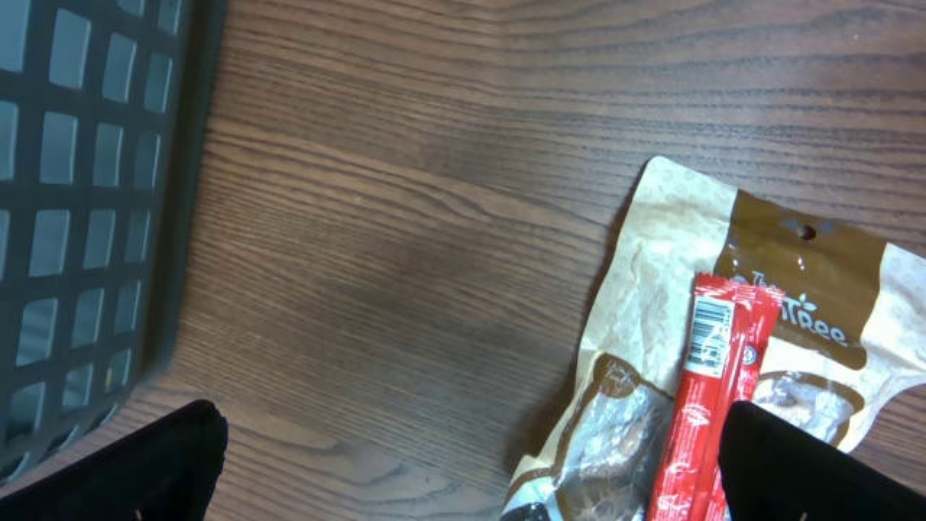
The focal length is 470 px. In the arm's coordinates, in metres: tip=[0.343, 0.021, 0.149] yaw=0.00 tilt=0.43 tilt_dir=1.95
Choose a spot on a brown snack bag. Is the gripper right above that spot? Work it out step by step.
Brown snack bag: pixel (844, 361)
Going straight down, the gripper lands at: (511, 309)
Error right in the picture ≈ 0.147 m
Error up in the picture ≈ -0.014 m
Picture right, in the arm's axes = (cos(yaw), sin(yaw)) = (cos(0.00), sin(0.00)) = (1.000, 0.000)
Picture up, in the arm's axes = (-sin(yaw), cos(yaw)) = (0.000, 1.000)
Move = error right × picture right + error up × picture up = 0.147 × (1.000, 0.000) + (-0.014) × (0.000, 1.000) = (0.147, -0.014) m
New position = tip + move = (0.343, 0.021) + (0.147, -0.014) = (0.490, 0.007) m
Length of the move = √(0.147² + (-0.014)²) = 0.148 m
Lined up (within 0.02 m)? 0.148 ≥ 0.02, so no
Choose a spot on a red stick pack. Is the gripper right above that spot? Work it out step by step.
Red stick pack: pixel (734, 316)
Going straight down, the gripper lands at: (511, 309)
Error right in the picture ≈ 0.097 m
Error up in the picture ≈ 0.006 m
Picture right, in the arm's axes = (cos(yaw), sin(yaw)) = (cos(0.00), sin(0.00)) = (1.000, 0.000)
Picture up, in the arm's axes = (-sin(yaw), cos(yaw)) = (0.000, 1.000)
Move = error right × picture right + error up × picture up = 0.097 × (1.000, 0.000) + 0.006 × (0.000, 1.000) = (0.097, 0.006) m
New position = tip + move = (0.343, 0.021) + (0.097, 0.006) = (0.440, 0.027) m
Length of the move = √(0.097² + 0.006²) = 0.097 m
Lined up (within 0.02 m)? 0.097 ≥ 0.02, so no
